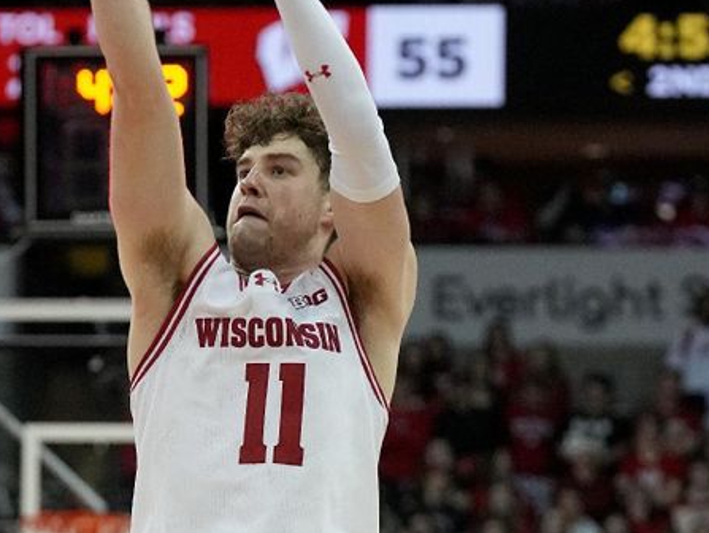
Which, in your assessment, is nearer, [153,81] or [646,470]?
[153,81]

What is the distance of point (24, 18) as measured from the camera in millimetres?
16527

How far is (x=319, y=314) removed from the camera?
200 inches

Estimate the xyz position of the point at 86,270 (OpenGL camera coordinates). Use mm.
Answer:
(-1477, -22, -13229)

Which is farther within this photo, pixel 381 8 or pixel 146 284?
pixel 381 8

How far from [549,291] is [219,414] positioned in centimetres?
1327

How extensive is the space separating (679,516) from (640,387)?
2603 mm

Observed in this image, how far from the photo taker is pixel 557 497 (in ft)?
53.3

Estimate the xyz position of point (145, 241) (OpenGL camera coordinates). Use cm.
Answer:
(-44, 5, -501)

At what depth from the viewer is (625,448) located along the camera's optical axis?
16.6 metres

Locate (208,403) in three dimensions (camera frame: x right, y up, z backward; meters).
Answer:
(-0.30, -0.28, -4.94)

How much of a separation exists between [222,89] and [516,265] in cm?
318

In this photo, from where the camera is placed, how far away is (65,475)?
12365mm

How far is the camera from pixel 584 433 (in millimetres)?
16776

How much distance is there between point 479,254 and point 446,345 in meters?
0.93

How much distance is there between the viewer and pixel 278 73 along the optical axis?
16.0 metres

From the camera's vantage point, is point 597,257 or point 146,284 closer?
point 146,284

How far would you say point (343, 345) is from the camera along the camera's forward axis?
5.08 metres

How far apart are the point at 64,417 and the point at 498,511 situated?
4.39 metres

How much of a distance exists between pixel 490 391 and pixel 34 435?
5.61 metres

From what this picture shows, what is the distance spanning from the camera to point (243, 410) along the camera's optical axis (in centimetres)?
494

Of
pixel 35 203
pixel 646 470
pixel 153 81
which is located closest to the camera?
pixel 153 81

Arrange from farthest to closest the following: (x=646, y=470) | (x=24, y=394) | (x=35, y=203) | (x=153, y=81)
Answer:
(x=646, y=470) → (x=24, y=394) → (x=35, y=203) → (x=153, y=81)
